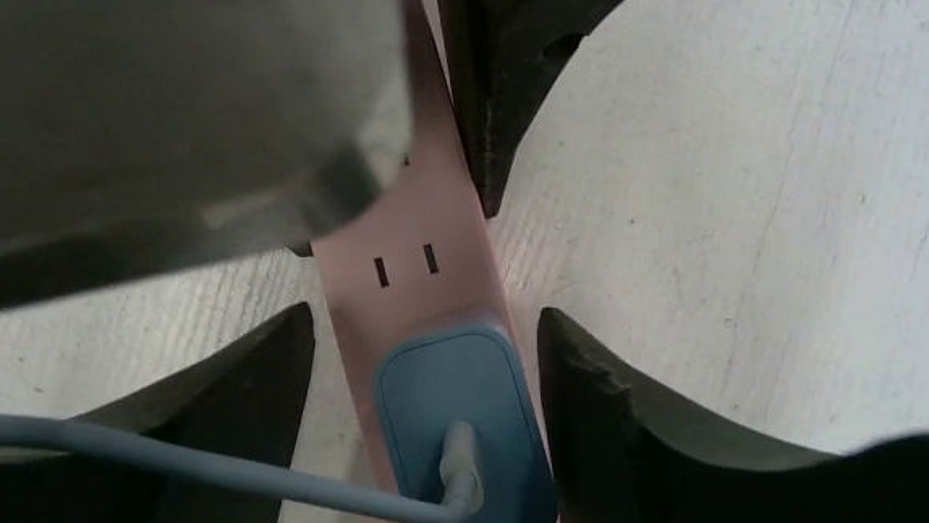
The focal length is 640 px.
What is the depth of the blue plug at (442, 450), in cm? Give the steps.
Actual span ≈ 2.8 cm
Opposite edges: (391, 465), (536, 425)
Apparent span = √((536 - 391)² + (465 - 425)²) = 150 px
Distance from the camera = focal length × actual span / apparent span = 640 × 2.8 / 150 = 11.9 cm
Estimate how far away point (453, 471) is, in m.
0.099
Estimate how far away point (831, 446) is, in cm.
18.4
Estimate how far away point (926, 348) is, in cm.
18.6
